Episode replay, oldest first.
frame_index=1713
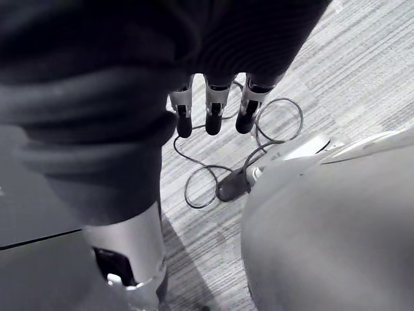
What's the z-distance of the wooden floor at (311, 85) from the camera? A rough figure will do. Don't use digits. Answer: fifty-two centimetres
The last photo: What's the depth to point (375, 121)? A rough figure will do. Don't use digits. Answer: forty-nine centimetres
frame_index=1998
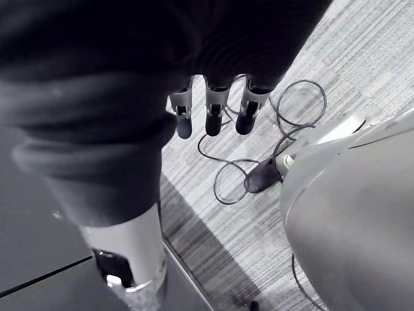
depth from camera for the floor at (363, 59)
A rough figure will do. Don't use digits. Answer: forty-eight centimetres
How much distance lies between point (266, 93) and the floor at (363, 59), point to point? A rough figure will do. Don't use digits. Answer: fifty-one centimetres
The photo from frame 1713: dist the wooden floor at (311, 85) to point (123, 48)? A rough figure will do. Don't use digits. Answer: sixty centimetres
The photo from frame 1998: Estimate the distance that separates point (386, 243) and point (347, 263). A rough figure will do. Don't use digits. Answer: two centimetres
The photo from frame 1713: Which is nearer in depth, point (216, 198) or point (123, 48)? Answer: point (123, 48)
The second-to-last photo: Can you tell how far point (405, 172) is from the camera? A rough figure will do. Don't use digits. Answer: seven centimetres
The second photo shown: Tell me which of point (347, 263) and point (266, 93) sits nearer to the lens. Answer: point (347, 263)
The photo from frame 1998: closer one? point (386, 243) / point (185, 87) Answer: point (386, 243)
